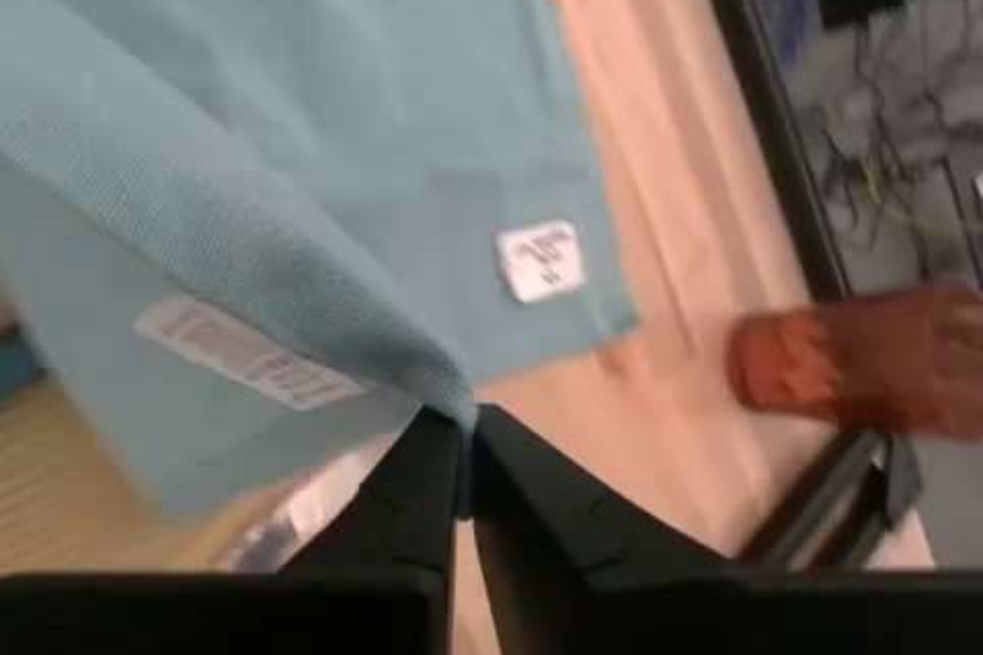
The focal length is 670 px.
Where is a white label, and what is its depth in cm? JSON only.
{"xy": [540, 249], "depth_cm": 34.1}
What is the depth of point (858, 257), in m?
2.110
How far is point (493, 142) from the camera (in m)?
0.331
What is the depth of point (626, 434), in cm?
37.0
